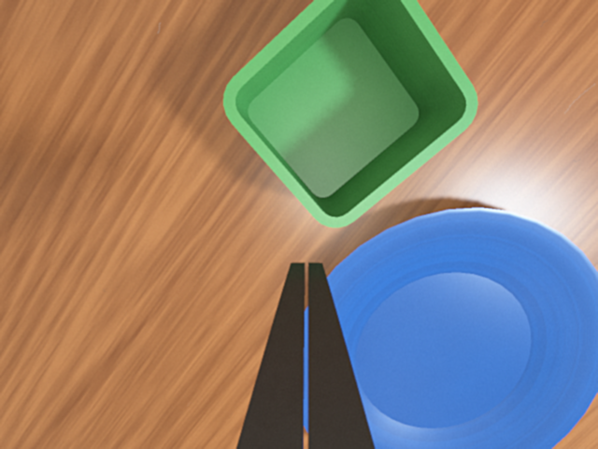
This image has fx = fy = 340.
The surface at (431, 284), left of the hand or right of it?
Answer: right
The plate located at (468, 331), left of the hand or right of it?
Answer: right
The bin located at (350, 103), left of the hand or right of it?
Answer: right
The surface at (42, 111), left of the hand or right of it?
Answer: left
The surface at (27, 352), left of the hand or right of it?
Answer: left
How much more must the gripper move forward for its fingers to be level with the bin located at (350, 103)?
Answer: 14.5 centimeters
